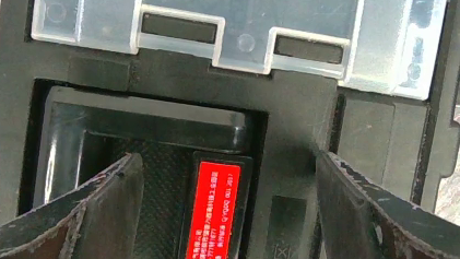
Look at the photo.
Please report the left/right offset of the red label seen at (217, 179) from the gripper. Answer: left 0.004 m
